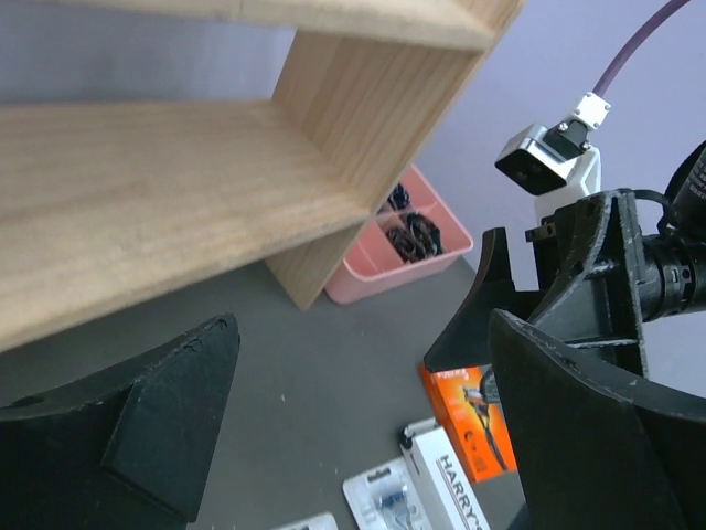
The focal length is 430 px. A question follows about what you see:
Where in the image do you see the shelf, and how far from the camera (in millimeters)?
(166,188), 371 millimeters

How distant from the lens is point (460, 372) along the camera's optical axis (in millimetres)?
669

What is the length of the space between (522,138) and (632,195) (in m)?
0.08

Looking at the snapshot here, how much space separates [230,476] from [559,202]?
16.35 inches

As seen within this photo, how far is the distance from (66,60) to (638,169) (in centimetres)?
79.6

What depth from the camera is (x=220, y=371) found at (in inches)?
5.13

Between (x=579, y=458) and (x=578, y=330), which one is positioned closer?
(x=579, y=458)

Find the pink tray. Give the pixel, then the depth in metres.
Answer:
(380,271), 0.673 metres

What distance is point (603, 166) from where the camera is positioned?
71.8 cm

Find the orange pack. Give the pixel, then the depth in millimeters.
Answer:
(469, 420), 619 millimeters

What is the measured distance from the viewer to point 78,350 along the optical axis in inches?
18.11

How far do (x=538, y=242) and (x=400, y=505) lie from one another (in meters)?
0.38

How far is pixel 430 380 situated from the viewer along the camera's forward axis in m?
0.65

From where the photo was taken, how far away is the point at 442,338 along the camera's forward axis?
0.31 m

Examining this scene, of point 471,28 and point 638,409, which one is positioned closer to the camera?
point 638,409

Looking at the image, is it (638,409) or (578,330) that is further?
(578,330)

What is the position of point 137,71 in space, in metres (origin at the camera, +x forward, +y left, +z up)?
(0.508, 0.264, 0.231)

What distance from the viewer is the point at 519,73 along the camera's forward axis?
30.33 inches

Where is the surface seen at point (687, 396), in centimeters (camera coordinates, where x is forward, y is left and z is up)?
(7.7, -6.0, -2.4)

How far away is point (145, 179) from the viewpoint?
1.199 feet
